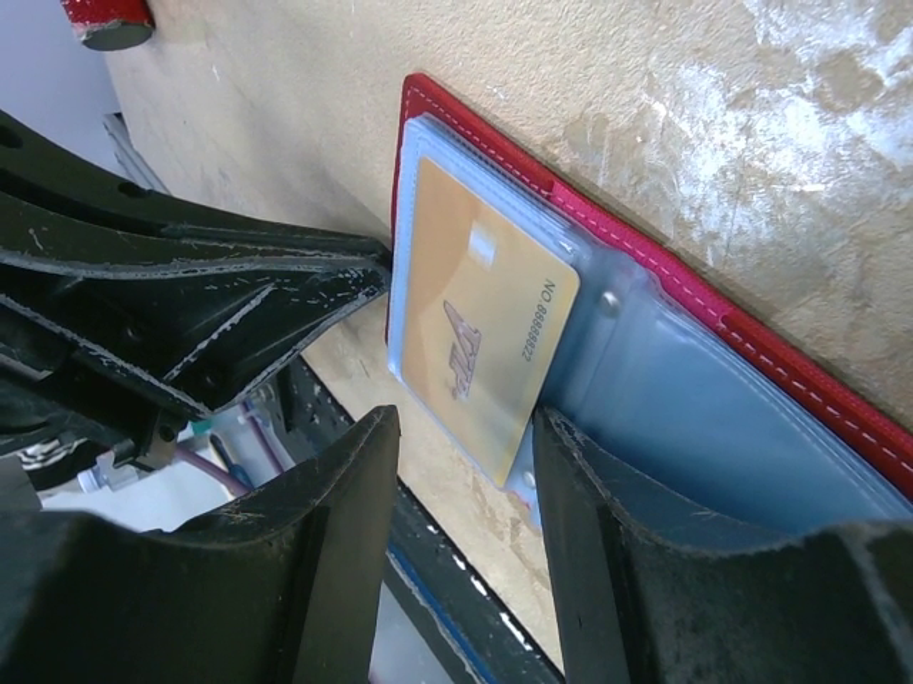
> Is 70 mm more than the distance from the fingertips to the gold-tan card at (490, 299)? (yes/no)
Yes
